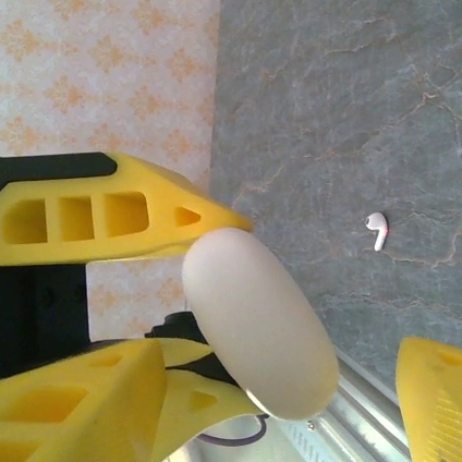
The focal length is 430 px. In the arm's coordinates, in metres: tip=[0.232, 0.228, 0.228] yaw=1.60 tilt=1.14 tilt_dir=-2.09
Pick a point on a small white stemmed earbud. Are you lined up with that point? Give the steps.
Small white stemmed earbud: at (376, 222)
Spot straight below the gripper: (279, 357)
Error right in the picture ≈ -0.195 m (measured parallel to the ground, though from here the point appears right of the landing spot)
Error up in the picture ≈ 0.024 m
Picture right, in the arm's axes = (cos(yaw), sin(yaw)) = (cos(1.60), sin(1.60)) = (-0.029, 1.000)
Picture up, in the arm's axes = (-sin(yaw), cos(yaw)) = (-1.000, -0.029)
Move = error right · picture right + error up · picture up = -0.195 · (-0.029, 1.000) + 0.024 · (-1.000, -0.029) = (-0.018, -0.196) m
New position = tip + move = (0.232, 0.228) + (-0.018, -0.196) = (0.214, 0.032) m
Length of the move = √((-0.018)² + (-0.196)²) = 0.197 m
Lined up (within 0.02 m)? 0.197 ≥ 0.02, so no
